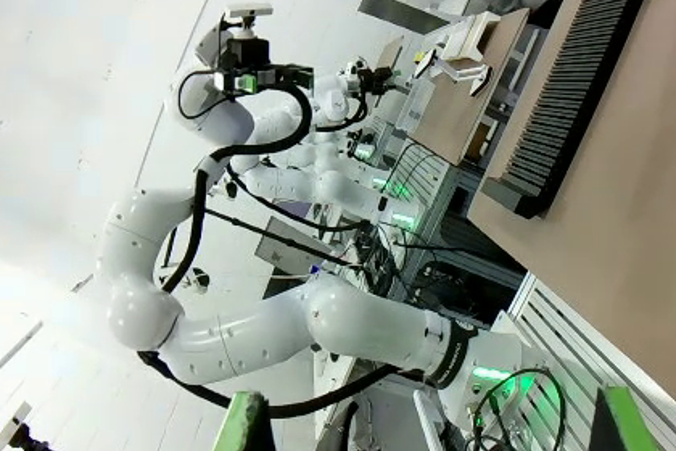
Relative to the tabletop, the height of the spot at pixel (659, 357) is 0 centimeters.
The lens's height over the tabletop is 38 centimeters.
